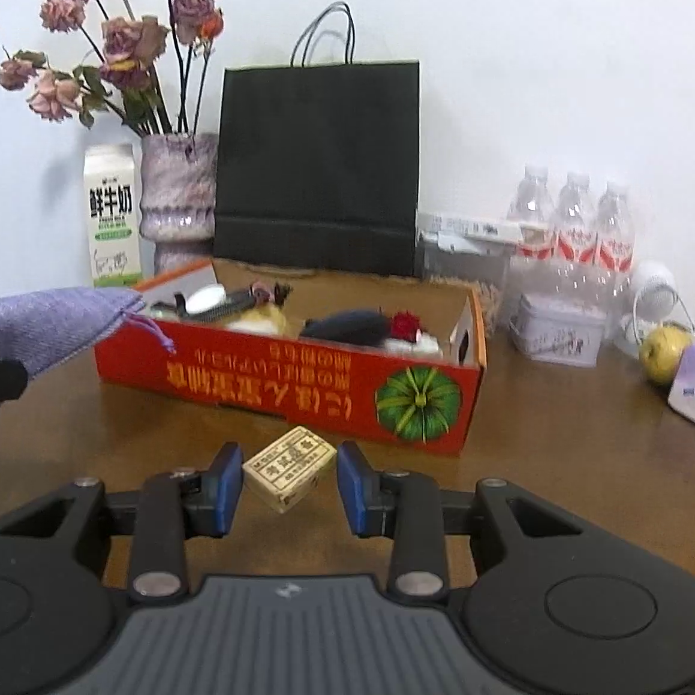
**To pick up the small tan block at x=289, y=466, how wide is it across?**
2.1 centimeters, roughly.

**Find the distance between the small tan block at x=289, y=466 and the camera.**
The small tan block at x=289, y=466 sits about 14.4 centimeters away.

